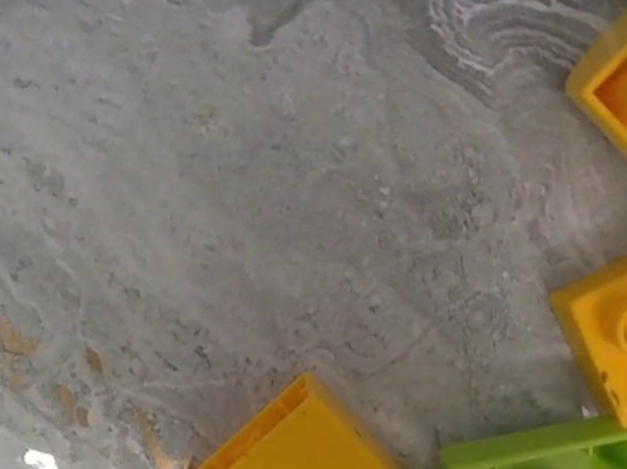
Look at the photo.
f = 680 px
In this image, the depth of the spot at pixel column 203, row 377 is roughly 120 millimetres.
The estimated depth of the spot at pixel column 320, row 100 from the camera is 118 millimetres.
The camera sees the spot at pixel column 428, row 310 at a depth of 122 millimetres.
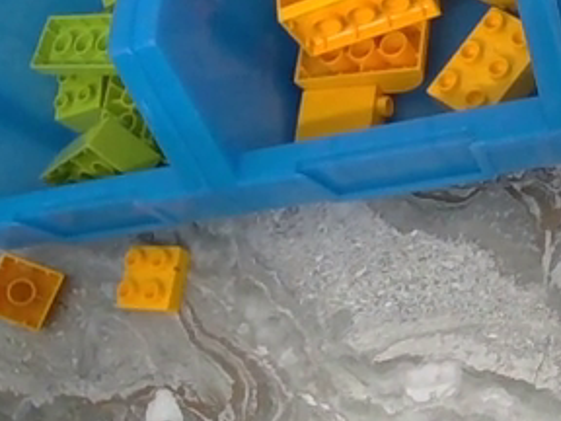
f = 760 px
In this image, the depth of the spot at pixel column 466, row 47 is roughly 317 millimetres.
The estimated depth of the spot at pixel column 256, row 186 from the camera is 317 millimetres.
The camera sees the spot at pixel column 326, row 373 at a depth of 330 millimetres.
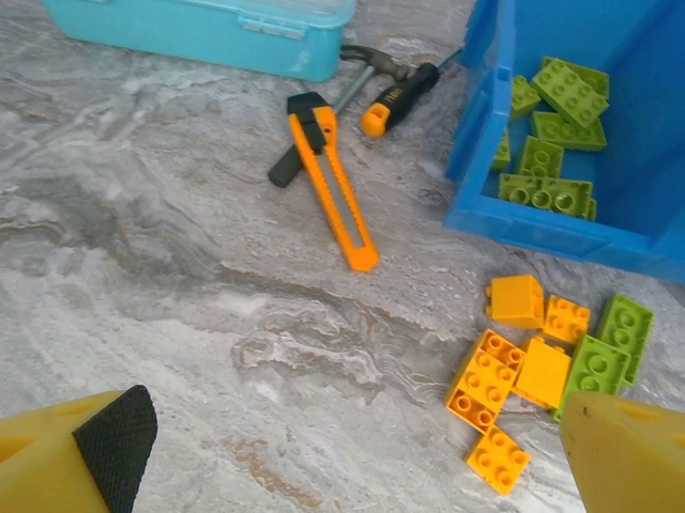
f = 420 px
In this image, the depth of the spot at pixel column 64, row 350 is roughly 277 millimetres.
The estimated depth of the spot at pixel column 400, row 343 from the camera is 303 millimetres.
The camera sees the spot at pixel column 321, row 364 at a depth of 291 millimetres.
